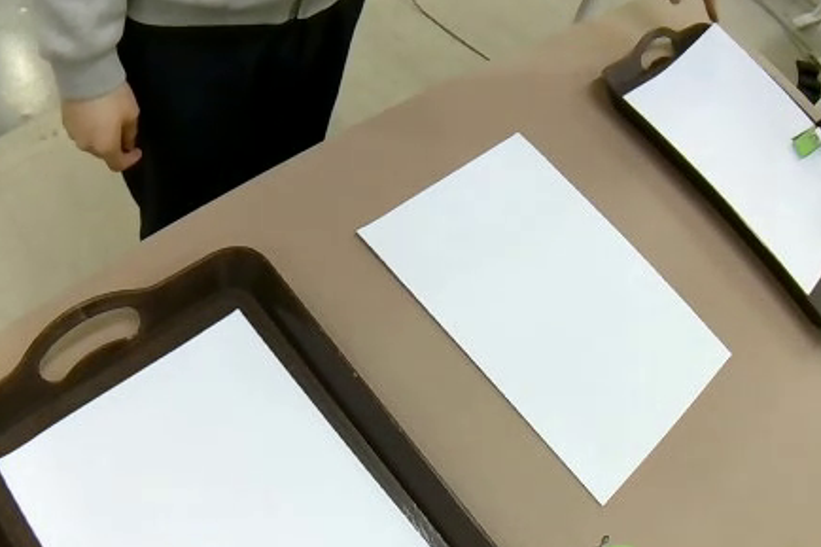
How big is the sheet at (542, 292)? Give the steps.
Real size: about 29.6 cm
Edges: (440, 180), (668, 431)
Size in the image = sqrt((668 - 440)^2 + (431 - 180)^2) = 339 px
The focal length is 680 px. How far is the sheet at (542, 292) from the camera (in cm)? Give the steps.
Distance from the camera = focal length * real size / size in the image = 680 * 29.6 / 339 = 59.4 cm
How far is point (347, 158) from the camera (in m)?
0.59
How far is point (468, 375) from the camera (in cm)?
52.6
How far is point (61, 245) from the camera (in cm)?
144.8
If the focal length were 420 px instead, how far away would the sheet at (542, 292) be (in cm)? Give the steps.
Distance from the camera = focal length * real size / size in the image = 420 * 29.6 / 339 = 36.7 cm
